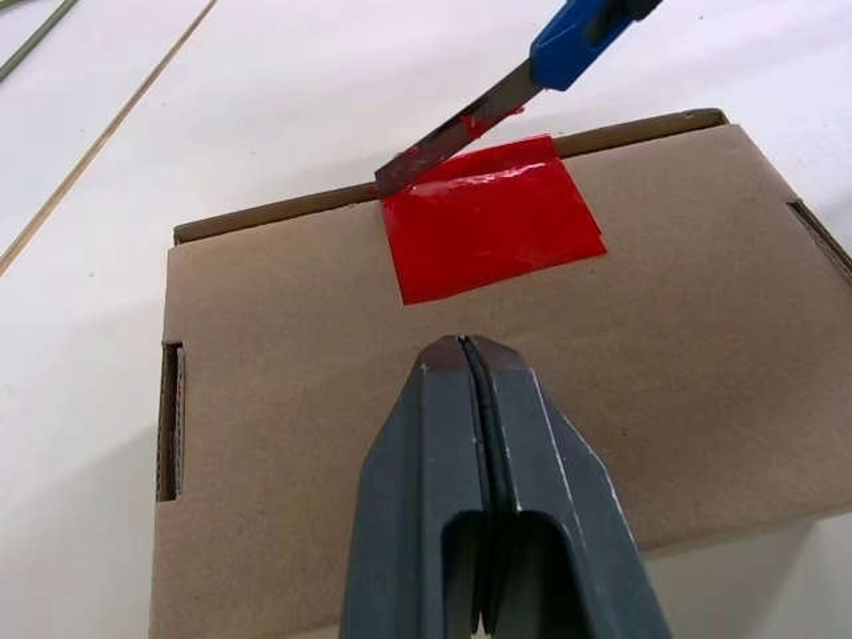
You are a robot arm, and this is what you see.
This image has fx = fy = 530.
Confirm or deny: the red tape is wider than 4 in. Reply YES or NO.

NO.

Estimate, in the real 3D scene, the distance from the red tape at (498, 213) to the box at (690, 346). Report lengths in inches.

2.0

Can you tell me which is farther away, the red tape or the box?

red tape

